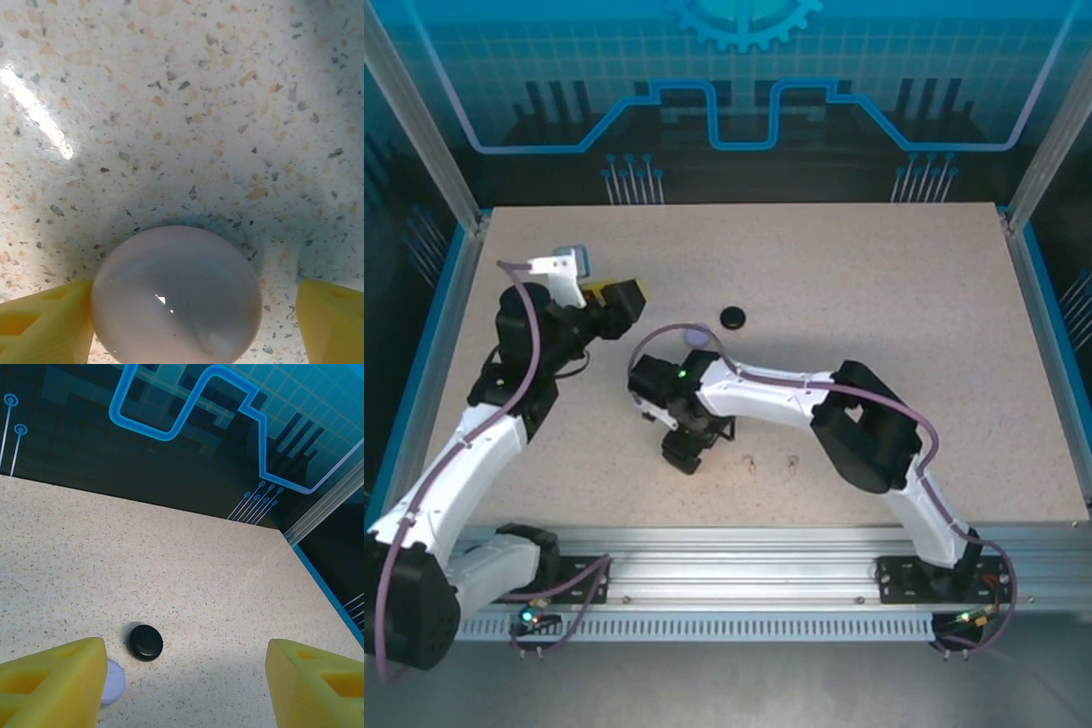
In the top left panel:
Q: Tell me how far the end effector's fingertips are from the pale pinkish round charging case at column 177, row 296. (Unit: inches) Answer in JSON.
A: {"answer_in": 0.7}
